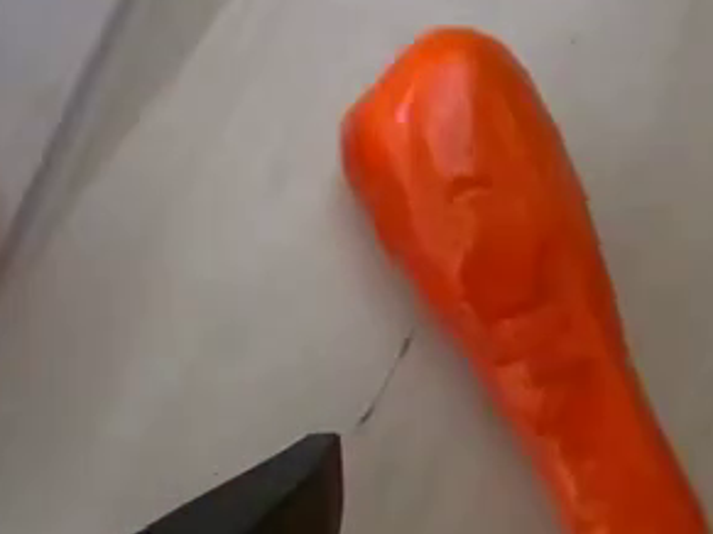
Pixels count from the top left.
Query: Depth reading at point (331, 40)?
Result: around 189 millimeters
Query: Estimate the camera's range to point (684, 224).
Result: around 181 millimeters
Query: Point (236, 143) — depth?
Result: around 183 millimeters
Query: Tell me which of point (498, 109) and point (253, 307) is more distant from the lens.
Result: point (253, 307)
